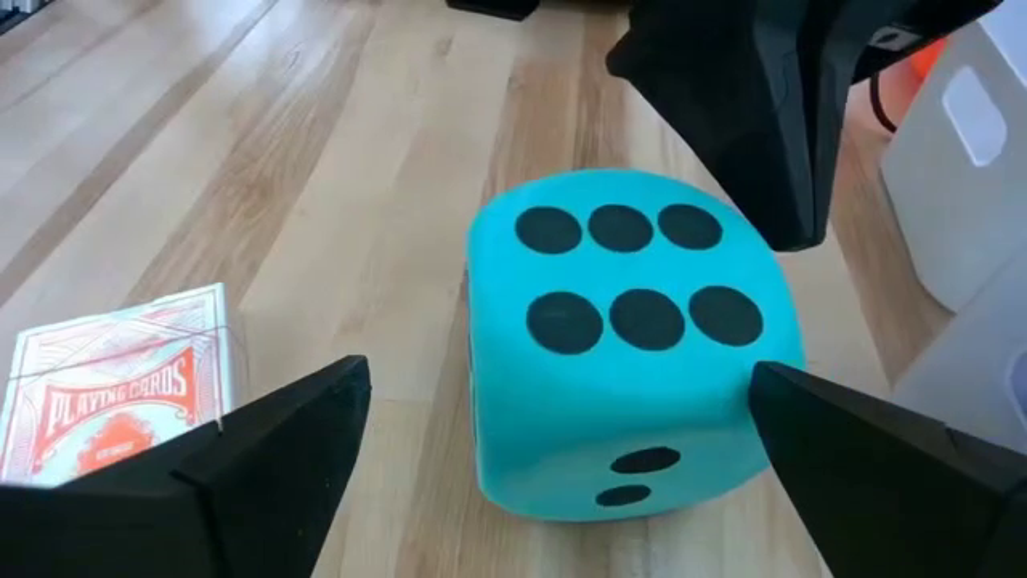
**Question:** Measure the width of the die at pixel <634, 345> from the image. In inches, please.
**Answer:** 2.9 inches

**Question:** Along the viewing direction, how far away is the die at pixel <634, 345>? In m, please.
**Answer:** 0.109 meters

